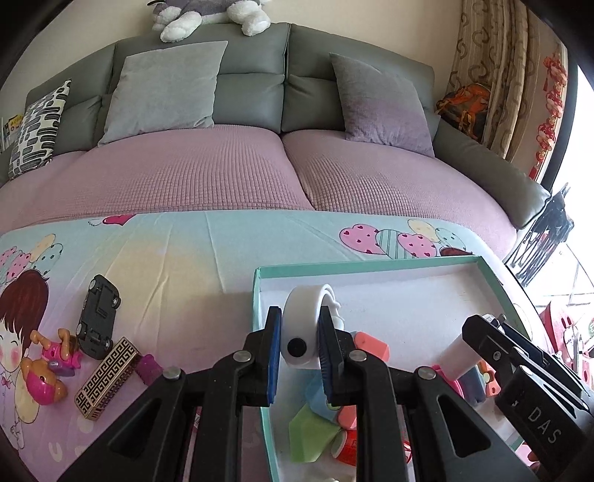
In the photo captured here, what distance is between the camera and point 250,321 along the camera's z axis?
179mm

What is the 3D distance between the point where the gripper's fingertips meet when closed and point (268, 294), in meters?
0.069

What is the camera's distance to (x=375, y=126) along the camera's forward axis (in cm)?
63.5

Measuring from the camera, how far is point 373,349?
0.487 feet

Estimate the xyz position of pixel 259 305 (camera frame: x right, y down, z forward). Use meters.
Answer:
(-0.029, 0.039, 0.175)

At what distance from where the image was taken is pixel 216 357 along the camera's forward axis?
0.153 meters

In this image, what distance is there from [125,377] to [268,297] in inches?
5.61

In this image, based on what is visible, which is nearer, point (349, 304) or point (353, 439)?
point (353, 439)

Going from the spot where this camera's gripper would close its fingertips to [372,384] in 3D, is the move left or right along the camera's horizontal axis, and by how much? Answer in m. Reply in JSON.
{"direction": "right", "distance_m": 0.024}

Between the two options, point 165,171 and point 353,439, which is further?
point 165,171

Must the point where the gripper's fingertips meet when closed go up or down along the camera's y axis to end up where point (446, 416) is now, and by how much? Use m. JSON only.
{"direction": "down", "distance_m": 0.018}

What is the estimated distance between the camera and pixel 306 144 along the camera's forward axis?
606mm

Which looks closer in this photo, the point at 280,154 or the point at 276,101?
the point at 280,154

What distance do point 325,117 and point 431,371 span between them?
2.799ft

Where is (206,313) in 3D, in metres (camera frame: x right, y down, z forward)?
(-0.076, 0.049, 0.177)

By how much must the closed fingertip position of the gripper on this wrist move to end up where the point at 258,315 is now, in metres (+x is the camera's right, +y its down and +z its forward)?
(-0.027, 0.008, 0.028)

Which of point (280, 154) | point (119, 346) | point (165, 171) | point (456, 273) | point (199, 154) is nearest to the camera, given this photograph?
point (119, 346)

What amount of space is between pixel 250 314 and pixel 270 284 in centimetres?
3.0

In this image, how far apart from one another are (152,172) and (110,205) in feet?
0.365

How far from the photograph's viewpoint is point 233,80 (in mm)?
626

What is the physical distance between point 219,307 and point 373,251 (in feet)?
0.591

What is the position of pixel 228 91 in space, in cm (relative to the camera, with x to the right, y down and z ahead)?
(-23.8, -57.3, 62.2)

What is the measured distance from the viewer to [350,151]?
21.71 inches

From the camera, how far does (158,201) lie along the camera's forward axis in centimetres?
30.0

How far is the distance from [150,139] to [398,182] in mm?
643

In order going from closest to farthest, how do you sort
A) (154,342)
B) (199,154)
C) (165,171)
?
(154,342) < (165,171) < (199,154)

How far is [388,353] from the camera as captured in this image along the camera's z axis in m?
0.152
